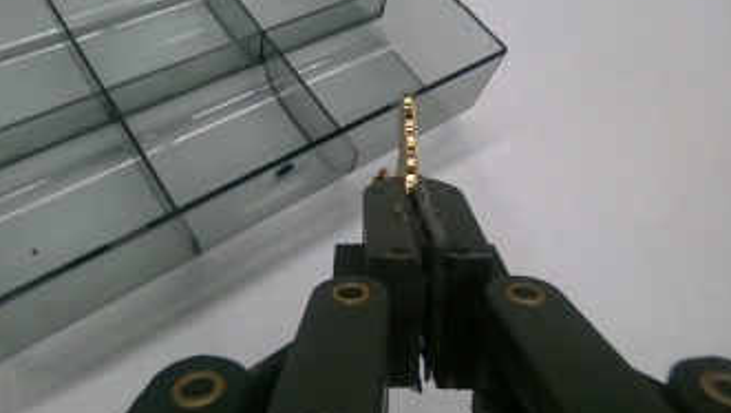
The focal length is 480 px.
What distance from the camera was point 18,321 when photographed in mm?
114

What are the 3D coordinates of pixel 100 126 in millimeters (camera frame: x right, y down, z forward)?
(-93, -28, 165)

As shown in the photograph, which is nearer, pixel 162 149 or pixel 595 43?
pixel 162 149

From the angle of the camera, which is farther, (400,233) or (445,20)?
(445,20)

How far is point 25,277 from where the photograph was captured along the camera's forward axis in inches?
5.71

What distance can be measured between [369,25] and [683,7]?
0.193 metres

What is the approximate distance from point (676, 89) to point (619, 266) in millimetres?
114

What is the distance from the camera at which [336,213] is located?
0.580 feet

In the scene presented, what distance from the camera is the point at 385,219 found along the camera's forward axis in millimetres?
91

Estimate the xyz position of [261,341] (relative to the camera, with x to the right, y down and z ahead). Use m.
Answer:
(-0.033, 0.043, 0.151)

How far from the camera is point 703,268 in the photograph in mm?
195

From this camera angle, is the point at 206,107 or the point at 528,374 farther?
the point at 206,107

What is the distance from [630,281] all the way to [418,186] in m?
0.125

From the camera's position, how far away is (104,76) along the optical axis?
7.17 inches

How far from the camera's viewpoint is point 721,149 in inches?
9.01

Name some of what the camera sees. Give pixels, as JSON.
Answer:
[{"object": "clear compartment box", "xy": [115, 157]}]

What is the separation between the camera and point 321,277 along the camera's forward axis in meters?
0.164
